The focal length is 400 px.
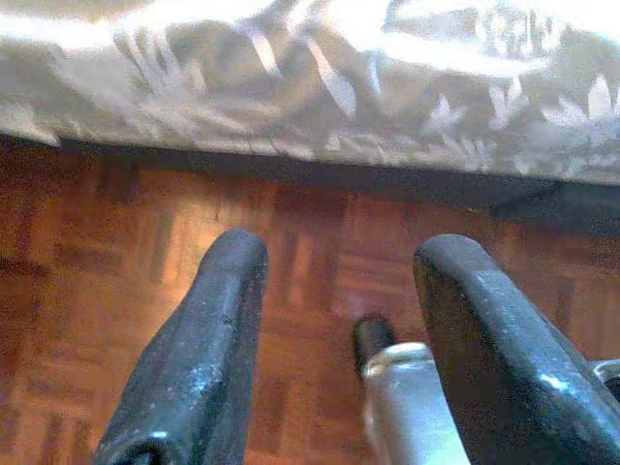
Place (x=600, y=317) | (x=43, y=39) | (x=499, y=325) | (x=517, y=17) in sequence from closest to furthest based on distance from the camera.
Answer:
(x=499, y=325) < (x=517, y=17) < (x=43, y=39) < (x=600, y=317)

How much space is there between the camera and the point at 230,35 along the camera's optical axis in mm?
278

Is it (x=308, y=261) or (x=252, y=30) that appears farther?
(x=308, y=261)

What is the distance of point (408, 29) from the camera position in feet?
0.889

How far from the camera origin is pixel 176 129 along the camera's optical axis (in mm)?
396

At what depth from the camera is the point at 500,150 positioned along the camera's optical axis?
0.353 meters

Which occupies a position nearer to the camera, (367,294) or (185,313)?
(185,313)

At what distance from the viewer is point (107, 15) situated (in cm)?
28.3

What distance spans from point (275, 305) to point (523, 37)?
543 millimetres

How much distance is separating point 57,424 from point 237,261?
2.736ft

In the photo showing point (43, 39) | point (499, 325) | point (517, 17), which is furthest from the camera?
point (43, 39)

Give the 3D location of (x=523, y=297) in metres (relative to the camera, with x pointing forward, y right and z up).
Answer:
(0.071, 0.038, -0.012)

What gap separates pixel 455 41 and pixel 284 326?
1.754ft

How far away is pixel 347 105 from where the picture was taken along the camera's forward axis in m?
0.324

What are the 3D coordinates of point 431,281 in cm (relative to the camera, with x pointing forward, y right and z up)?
(9.5, 2.9, -1.2)

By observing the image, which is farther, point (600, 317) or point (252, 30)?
point (600, 317)

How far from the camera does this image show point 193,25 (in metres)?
0.275

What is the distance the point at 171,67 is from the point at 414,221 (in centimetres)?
50.1

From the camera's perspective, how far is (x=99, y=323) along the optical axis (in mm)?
703

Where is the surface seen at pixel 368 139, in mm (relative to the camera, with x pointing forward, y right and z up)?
(369, 52, 88)

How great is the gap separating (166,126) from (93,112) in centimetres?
7.5

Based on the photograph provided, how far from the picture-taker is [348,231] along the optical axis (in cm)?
69.8

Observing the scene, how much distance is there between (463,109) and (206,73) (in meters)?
0.209
